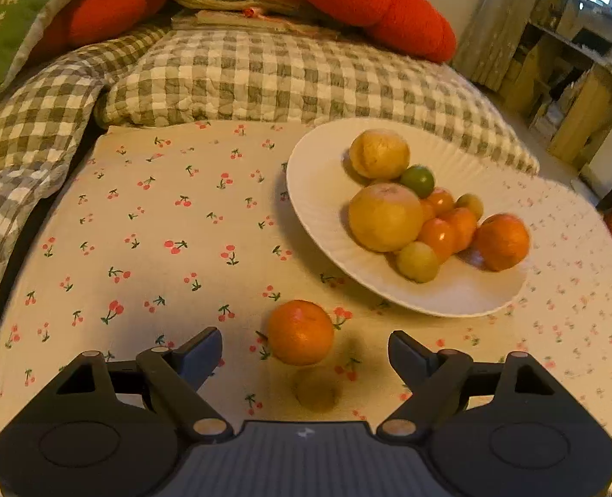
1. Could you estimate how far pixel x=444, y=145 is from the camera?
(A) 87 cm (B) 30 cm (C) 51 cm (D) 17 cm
(B)
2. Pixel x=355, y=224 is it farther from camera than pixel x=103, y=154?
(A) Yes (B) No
(B)
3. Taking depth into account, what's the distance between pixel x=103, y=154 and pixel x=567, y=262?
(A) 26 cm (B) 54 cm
(B)
